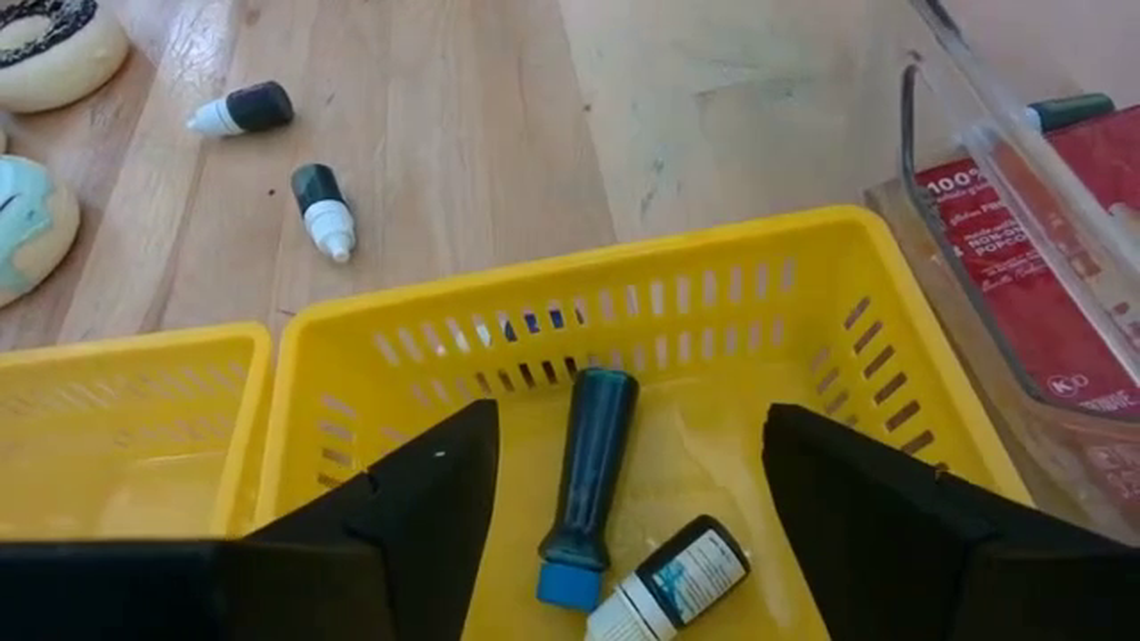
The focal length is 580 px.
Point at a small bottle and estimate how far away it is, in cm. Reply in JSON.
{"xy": [330, 225], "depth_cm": 22.6}
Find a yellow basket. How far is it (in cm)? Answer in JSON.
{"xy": [757, 312], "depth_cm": 16.2}
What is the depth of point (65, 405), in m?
0.169
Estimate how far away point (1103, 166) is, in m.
0.148
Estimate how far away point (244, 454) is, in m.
0.135
